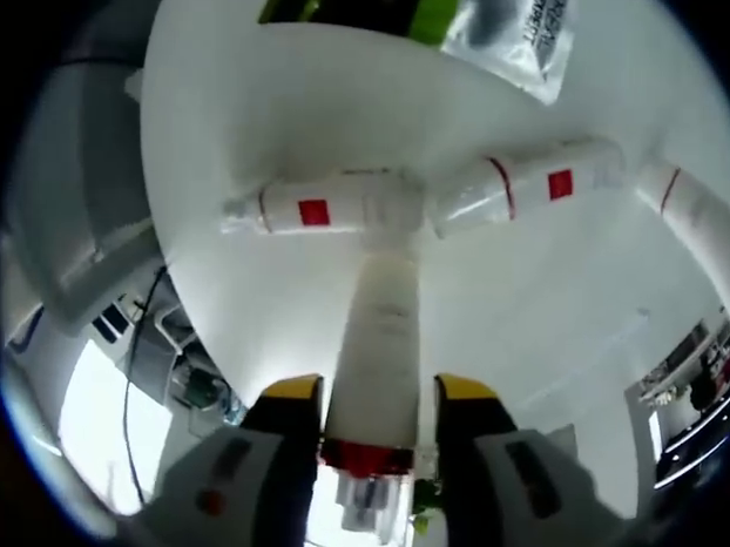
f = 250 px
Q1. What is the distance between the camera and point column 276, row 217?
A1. 4.7 inches

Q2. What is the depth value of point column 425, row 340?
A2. 8.7 inches

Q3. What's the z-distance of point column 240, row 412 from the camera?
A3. 46.4 inches

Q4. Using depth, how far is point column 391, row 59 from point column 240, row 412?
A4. 64.8 inches

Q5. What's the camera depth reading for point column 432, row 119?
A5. 4.0 inches

